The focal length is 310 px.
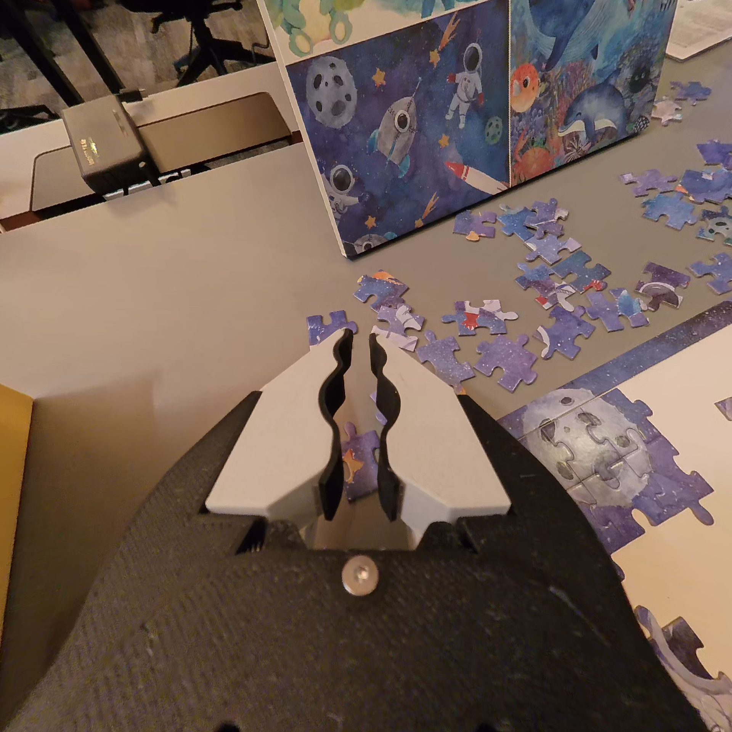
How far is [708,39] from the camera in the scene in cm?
33.3

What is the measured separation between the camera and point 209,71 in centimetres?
184.8

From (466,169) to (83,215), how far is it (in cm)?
33.5

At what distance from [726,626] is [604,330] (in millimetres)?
151

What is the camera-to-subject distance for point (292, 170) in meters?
0.288

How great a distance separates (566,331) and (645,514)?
108 millimetres

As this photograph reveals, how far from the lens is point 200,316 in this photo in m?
0.223

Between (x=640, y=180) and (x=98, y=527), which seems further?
(x=640, y=180)

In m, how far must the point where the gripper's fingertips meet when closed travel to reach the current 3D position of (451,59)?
0.193

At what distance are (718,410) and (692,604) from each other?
4.04 inches

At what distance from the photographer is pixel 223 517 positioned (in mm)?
63

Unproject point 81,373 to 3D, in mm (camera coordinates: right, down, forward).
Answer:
(-193, 5, 208)

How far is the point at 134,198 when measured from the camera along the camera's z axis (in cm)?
28.4

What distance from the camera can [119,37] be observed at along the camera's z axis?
209.9cm

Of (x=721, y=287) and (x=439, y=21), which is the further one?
(x=721, y=287)

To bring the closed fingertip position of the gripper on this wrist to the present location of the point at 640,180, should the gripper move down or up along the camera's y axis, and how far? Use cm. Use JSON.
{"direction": "up", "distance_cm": 14.0}

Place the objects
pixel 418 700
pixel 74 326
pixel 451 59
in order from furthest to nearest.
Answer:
pixel 74 326 → pixel 451 59 → pixel 418 700

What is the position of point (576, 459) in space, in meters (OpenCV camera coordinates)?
(0.114, 0.050, 0.166)

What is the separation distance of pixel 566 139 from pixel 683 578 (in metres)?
0.305

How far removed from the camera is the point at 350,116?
189mm

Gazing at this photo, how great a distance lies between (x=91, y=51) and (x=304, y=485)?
1.998 meters

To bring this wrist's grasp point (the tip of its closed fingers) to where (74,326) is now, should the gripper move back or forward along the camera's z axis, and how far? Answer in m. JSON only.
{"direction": "forward", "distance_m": 0.072}

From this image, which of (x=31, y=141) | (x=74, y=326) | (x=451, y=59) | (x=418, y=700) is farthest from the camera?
(x=31, y=141)

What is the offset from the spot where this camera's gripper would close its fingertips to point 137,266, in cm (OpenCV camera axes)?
(-18.4, -6.6, 9.5)

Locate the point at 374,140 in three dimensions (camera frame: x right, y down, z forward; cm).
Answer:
(0.6, -14.7, 20.0)

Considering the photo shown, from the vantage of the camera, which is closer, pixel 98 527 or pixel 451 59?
pixel 98 527

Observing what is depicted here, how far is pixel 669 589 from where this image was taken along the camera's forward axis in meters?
0.140
